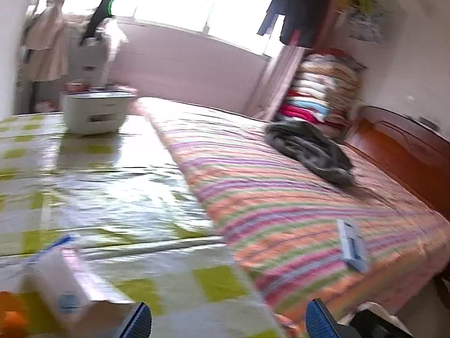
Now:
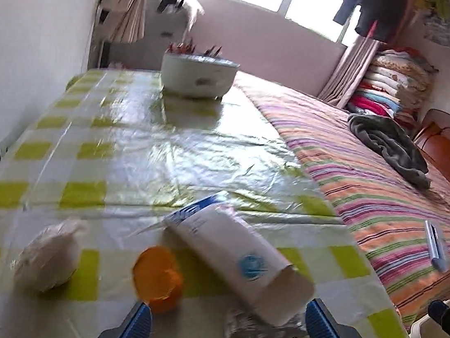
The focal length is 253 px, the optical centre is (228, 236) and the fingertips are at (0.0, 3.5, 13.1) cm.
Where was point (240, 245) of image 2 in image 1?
[62, 285]
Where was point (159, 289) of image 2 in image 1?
[1, 327]
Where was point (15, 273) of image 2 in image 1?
out of view
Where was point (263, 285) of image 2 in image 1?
[75, 322]
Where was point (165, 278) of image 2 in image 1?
[4, 319]
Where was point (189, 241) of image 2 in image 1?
[35, 284]
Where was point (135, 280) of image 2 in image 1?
out of view
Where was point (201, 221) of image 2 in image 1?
[45, 265]
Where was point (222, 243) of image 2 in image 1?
[52, 284]
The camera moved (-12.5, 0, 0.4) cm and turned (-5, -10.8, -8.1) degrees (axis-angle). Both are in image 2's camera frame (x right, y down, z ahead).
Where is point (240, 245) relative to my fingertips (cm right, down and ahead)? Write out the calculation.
In image 1: (62, 285)
Lens distortion: too large to triangulate
Depth: about 21.4 cm
Right of the camera = (x - centre x) * depth / focal length = (240 - 228) * 21.4 / 253 = 1.0 cm
Down from the camera = (y - centre y) * depth / focal length = (245 - 236) * 21.4 / 253 = 0.8 cm
From the fingertips = (right, down, depth) - fingertips = (1.0, 0.8, 21.4) - (0.0, 3.5, 13.1) = (1.0, -2.7, 8.3) cm
Between the fingers? no
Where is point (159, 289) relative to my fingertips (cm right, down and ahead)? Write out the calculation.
In image 1: (1, 327)
Lens distortion: too large to triangulate
Depth: about 18.1 cm
Right of the camera: about -5.1 cm
Down from the camera: about 3.9 cm
From the fingertips = (right, down, depth) - fingertips = (-5.1, 3.9, 18.1) - (0.0, 3.5, 13.1) = (-5.1, 0.4, 5.0) cm
Between the fingers? no
